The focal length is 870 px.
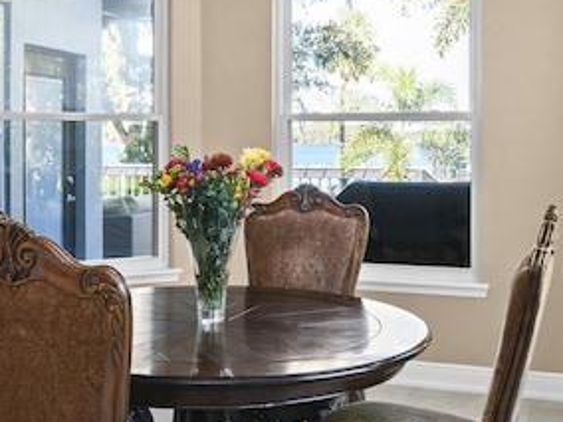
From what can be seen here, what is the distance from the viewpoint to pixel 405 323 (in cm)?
282

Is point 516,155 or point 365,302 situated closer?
point 365,302

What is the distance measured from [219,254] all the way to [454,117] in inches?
96.8

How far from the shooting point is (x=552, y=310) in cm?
464

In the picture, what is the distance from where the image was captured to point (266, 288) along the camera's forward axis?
3.48 m

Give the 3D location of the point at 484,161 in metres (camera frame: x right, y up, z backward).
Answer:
(1.08, 0.27, -4.69)

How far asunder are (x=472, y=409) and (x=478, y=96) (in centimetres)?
161

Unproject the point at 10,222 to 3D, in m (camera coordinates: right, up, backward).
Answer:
(-0.58, -0.03, -1.84)

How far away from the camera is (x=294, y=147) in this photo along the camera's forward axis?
5.05 metres

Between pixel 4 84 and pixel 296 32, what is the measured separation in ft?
5.48

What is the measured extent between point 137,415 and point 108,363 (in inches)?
59.9

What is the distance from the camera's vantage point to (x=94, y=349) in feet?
5.81

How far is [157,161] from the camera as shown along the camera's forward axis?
16.6 ft

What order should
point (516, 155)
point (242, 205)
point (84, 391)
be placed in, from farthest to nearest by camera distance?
point (516, 155) → point (242, 205) → point (84, 391)

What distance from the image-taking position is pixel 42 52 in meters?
4.75

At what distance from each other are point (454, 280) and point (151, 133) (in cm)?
190

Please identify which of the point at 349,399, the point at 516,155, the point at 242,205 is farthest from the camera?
the point at 516,155

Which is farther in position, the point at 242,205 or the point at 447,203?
the point at 447,203

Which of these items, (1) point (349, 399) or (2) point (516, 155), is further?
(2) point (516, 155)

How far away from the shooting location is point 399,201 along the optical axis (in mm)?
4898

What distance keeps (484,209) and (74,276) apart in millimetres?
3324

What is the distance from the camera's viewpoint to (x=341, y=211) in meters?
3.65

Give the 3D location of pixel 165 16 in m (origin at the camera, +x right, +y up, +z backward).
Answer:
(-0.68, 1.14, -4.99)
